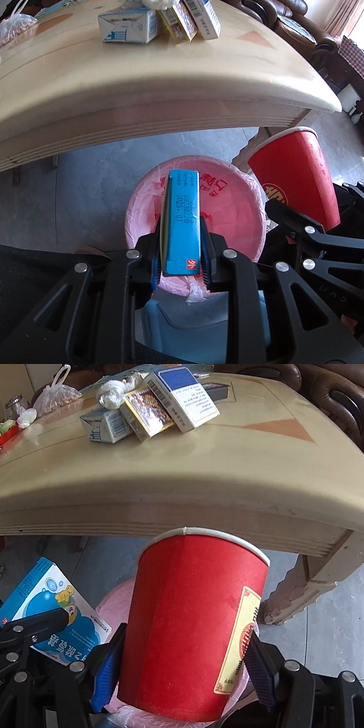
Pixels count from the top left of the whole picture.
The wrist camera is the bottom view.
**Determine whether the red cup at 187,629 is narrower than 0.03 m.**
No.

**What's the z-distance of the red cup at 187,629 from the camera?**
Its depth is about 82 mm.

